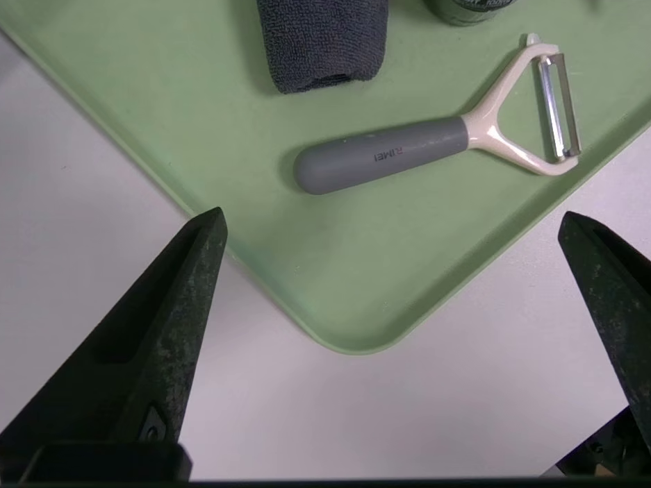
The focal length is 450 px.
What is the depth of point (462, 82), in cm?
22.6
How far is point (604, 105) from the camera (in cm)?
23.4
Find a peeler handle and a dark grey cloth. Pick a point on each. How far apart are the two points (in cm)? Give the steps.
Peeler handle: pixel (365, 157), depth ≈ 20.9 cm
Dark grey cloth: pixel (324, 23), depth ≈ 18.1 cm
Gap across the image ≈ 5.2 cm
Depth gap = 20.9 − 18.1 = 2.8 cm
Total distance = √(gap across the image² + depth gap²) = √(5.2² + 2.8²) = 5.9 cm
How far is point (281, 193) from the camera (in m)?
0.230
